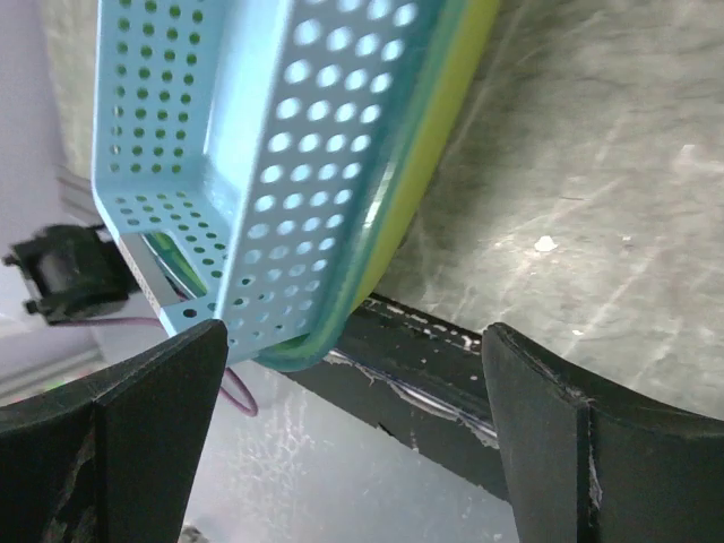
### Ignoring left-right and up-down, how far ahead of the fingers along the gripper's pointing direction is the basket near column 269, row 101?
Approximately 8.5 cm.

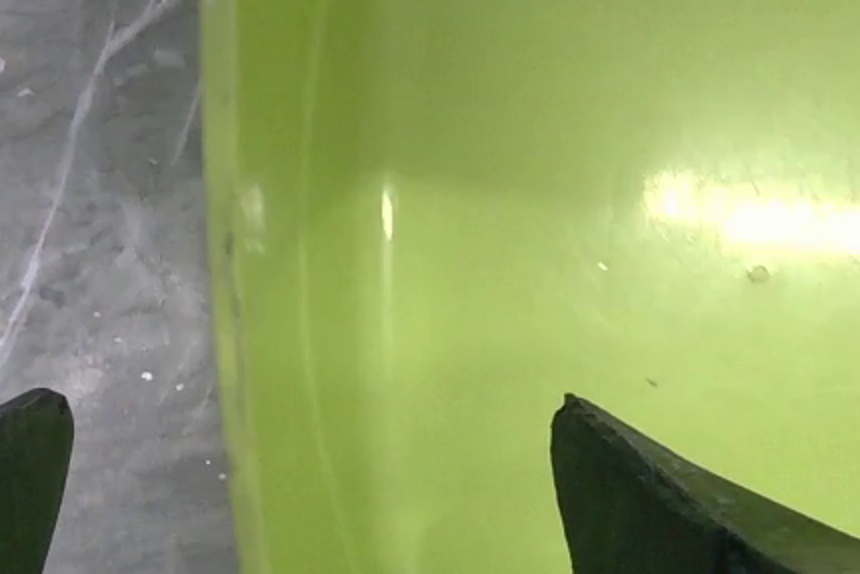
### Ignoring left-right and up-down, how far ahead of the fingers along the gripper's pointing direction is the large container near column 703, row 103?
Approximately 12.2 cm.

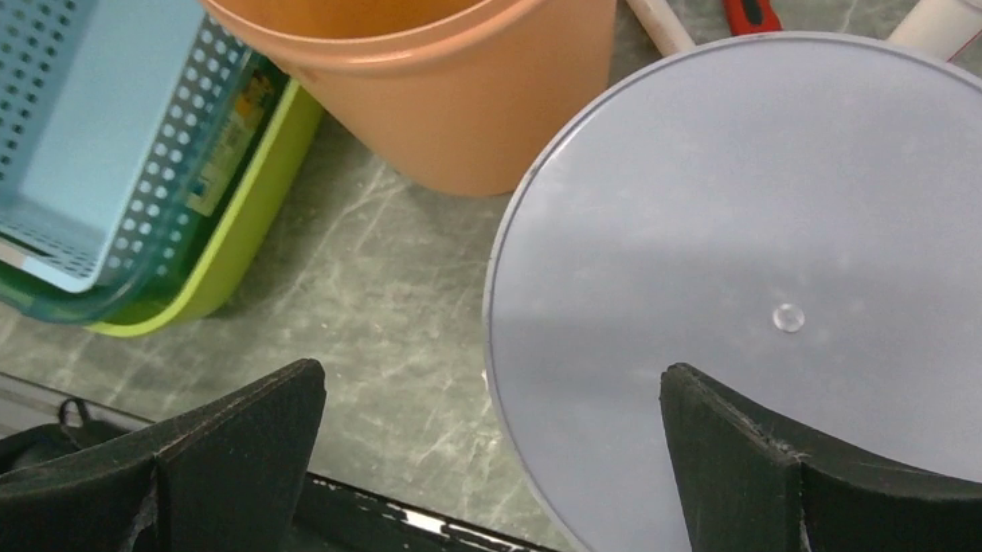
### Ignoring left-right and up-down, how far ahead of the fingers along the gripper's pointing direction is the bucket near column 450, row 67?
Approximately 17.4 cm.

